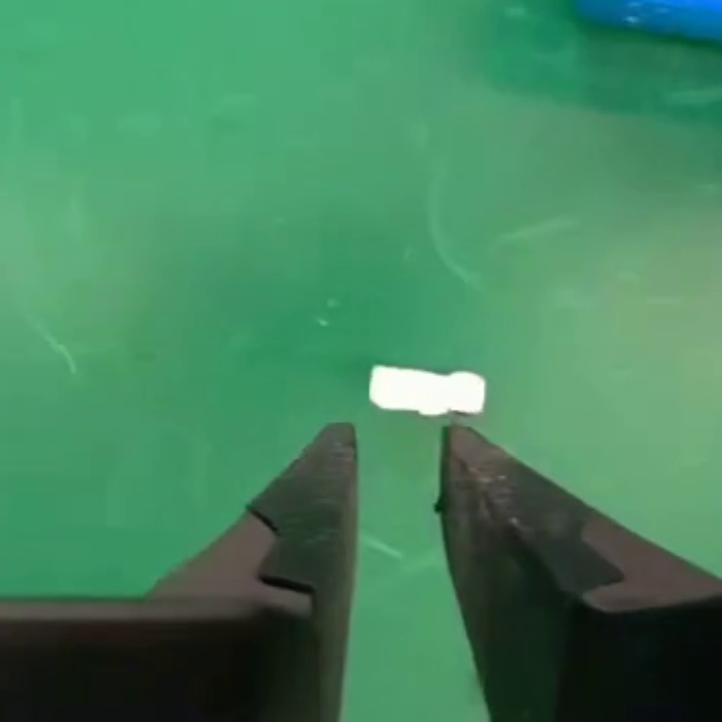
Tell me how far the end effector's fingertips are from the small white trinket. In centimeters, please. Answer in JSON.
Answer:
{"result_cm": 10.6}
